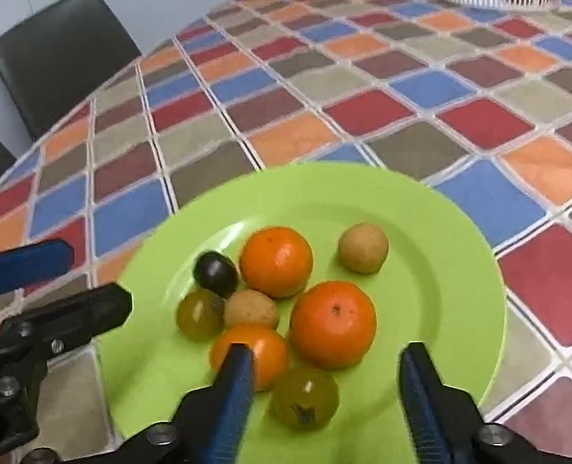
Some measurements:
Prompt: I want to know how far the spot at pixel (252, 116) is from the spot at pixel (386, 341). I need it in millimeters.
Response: 272 millimeters

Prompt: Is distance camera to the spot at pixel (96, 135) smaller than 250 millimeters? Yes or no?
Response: no

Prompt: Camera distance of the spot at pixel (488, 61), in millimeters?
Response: 403 millimeters

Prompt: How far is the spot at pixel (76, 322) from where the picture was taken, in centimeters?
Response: 13.0 centimeters

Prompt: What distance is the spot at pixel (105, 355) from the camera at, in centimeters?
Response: 21.1 centimeters

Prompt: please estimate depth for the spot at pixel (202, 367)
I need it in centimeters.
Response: 21.3 centimeters

